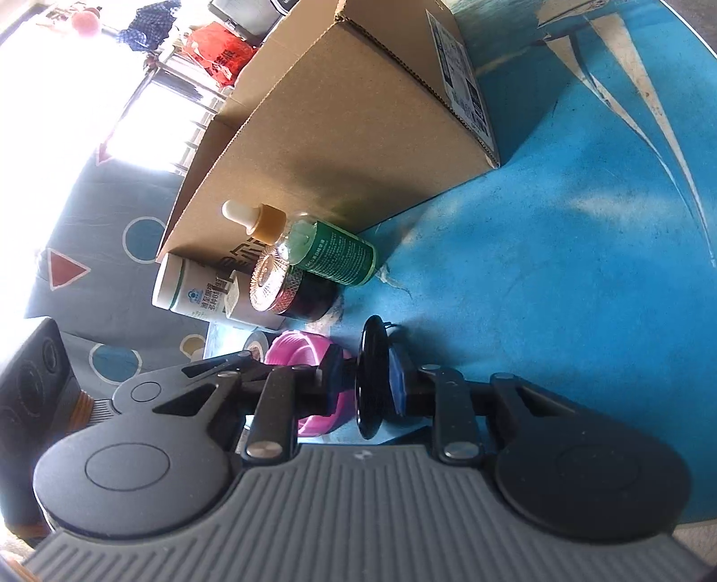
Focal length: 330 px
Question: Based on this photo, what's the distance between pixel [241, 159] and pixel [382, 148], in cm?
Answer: 7.7

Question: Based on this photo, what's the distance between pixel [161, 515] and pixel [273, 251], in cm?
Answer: 21.6

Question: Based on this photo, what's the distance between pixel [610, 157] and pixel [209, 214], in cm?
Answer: 25.1

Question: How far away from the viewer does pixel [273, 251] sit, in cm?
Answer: 24.0

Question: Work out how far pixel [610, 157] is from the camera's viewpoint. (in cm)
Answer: 12.0

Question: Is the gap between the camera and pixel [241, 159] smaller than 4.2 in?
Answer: No

